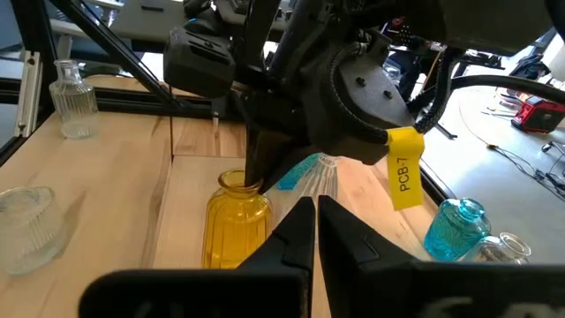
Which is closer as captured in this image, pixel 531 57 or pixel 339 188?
pixel 339 188

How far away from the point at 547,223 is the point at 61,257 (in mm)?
2932

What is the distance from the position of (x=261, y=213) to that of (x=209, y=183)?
194 mm

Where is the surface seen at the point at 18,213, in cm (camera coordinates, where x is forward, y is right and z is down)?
(28.4, -27.0, 5.3)

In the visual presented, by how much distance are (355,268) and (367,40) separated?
148 millimetres

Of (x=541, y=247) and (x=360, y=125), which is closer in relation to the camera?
(x=360, y=125)

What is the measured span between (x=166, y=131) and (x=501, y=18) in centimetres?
57.3

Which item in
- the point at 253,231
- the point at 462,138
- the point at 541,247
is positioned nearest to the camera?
the point at 253,231

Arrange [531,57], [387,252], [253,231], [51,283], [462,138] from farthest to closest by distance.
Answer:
[531,57]
[462,138]
[51,283]
[253,231]
[387,252]

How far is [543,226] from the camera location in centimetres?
212.6

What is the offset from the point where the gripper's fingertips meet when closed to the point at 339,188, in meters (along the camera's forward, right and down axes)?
(0.430, 0.086, 0.034)

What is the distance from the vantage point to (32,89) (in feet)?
1.620

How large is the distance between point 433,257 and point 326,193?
248 mm

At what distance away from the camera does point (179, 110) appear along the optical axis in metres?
0.634

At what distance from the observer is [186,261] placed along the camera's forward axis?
30.7cm

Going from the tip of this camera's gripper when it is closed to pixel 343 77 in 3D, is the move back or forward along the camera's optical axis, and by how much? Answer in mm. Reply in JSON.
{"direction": "forward", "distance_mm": 38}

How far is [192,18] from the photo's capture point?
3.466ft

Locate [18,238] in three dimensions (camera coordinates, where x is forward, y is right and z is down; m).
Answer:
(0.286, -0.272, 0.078)

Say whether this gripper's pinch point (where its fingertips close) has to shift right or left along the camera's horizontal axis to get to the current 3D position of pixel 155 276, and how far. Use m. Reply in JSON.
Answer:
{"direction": "left", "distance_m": 0.027}

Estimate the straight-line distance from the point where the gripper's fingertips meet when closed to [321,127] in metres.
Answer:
0.055

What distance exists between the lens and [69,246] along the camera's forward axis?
34.0 cm

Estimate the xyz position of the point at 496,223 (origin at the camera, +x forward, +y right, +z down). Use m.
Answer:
(2.047, 1.508, 0.452)

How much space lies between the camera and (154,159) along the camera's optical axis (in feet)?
1.650

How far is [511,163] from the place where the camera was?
292.3 cm

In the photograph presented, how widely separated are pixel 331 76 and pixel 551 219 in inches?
116.39

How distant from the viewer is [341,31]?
0.162 m

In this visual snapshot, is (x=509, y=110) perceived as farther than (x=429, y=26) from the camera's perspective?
Yes
